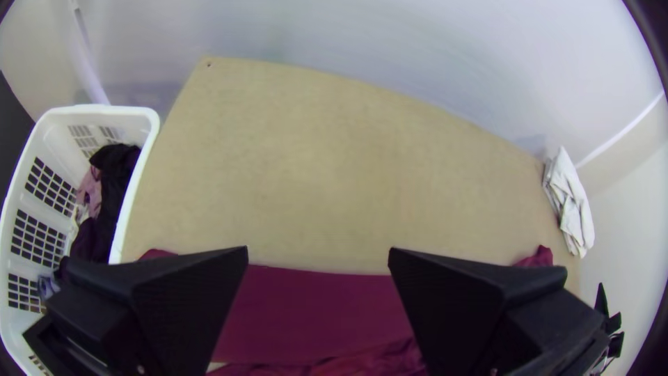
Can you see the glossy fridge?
no
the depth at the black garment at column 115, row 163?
0.340 m
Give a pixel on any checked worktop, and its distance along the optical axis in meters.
not in the image
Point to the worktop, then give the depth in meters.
column 312, row 160, 0.321 m
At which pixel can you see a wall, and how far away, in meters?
column 361, row 30, 0.376 m
